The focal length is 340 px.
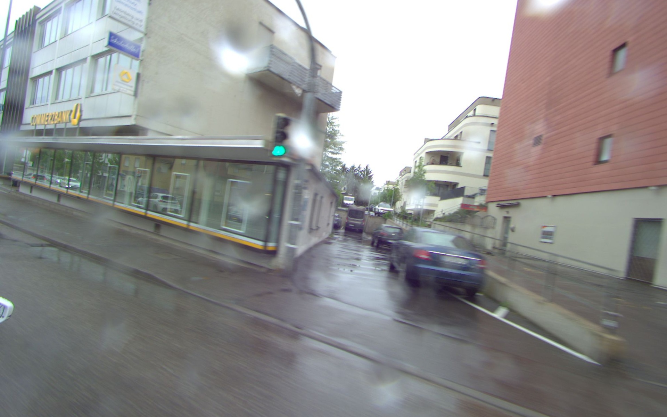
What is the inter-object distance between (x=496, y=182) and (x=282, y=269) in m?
22.0

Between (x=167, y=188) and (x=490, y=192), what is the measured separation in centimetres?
2246

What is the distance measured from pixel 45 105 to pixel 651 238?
2906 centimetres

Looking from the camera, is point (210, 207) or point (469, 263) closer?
point (469, 263)

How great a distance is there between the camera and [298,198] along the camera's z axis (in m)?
7.44

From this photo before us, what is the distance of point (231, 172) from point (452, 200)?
29.9 meters

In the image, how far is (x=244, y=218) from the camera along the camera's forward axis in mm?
8655

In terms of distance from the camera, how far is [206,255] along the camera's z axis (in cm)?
900

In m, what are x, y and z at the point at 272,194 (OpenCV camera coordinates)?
(-1.41, -0.50, 7.66)

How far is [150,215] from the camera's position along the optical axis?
10.9 metres

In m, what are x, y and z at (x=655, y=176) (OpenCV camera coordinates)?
(11.01, -1.36, 11.78)

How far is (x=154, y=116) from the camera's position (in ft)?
41.2

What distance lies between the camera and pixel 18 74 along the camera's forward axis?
22296 mm

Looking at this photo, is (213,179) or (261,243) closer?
(261,243)

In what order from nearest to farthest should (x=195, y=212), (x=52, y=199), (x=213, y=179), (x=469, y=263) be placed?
1. (x=469, y=263)
2. (x=213, y=179)
3. (x=195, y=212)
4. (x=52, y=199)

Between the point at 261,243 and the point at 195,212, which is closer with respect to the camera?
the point at 261,243

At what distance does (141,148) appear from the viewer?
1027cm

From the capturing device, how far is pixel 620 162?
13.4m

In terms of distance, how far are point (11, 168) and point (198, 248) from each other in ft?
81.4

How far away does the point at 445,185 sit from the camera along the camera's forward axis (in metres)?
44.3

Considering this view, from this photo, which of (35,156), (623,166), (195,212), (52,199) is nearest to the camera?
(195,212)

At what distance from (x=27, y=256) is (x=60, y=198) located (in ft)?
42.0

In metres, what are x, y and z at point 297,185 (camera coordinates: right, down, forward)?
(-0.82, -0.68, 7.46)
